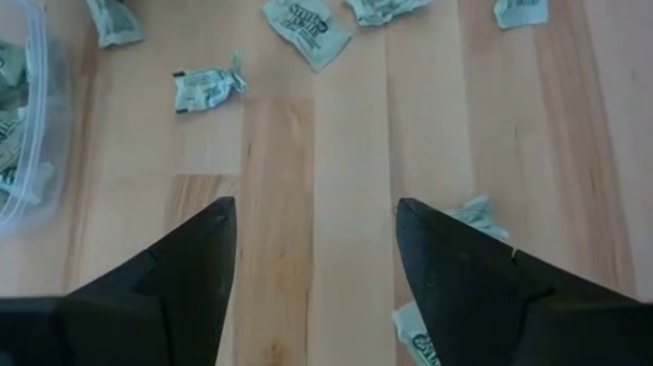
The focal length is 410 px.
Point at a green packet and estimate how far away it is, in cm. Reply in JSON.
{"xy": [298, 15], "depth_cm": 25.5}
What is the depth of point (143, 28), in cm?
26.7
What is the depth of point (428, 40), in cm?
24.8
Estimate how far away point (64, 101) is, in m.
0.255
